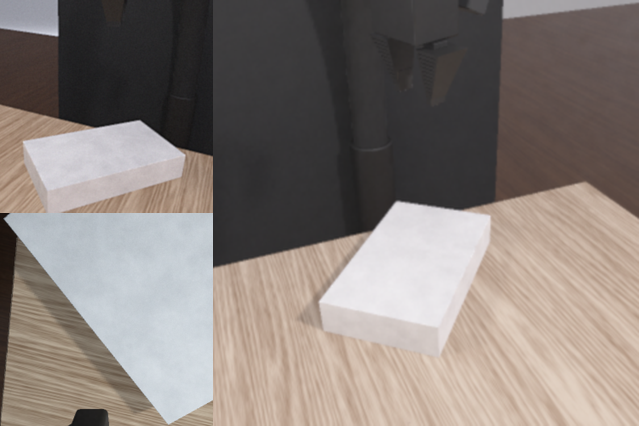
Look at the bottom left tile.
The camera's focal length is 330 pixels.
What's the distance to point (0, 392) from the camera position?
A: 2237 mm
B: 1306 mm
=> B: 1306 mm
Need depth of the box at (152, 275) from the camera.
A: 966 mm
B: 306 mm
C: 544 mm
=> B: 306 mm
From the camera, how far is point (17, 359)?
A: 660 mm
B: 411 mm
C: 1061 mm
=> B: 411 mm
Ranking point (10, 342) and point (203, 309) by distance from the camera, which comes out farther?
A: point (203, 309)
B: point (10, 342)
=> B: point (10, 342)
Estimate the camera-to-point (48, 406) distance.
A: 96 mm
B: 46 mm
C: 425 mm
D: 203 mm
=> C: 425 mm
